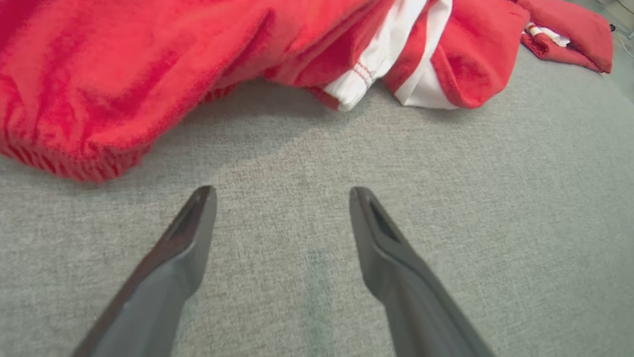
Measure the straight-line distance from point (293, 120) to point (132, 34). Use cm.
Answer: Approximately 7.3 cm
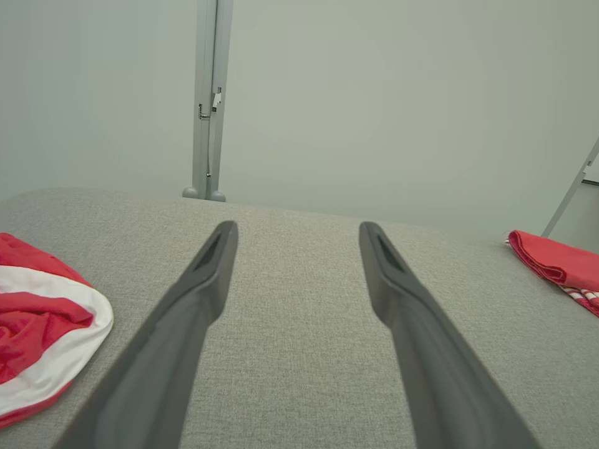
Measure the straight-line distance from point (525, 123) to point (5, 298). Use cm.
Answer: Approximately 91.9 cm
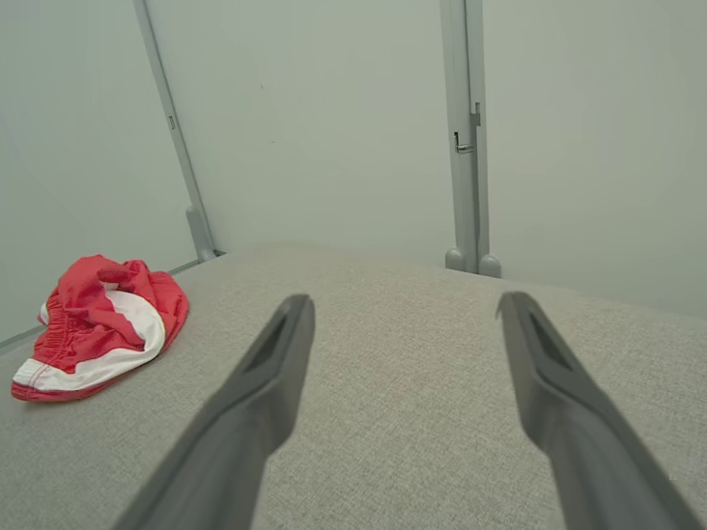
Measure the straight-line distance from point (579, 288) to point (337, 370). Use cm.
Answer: Approximately 48.7 cm
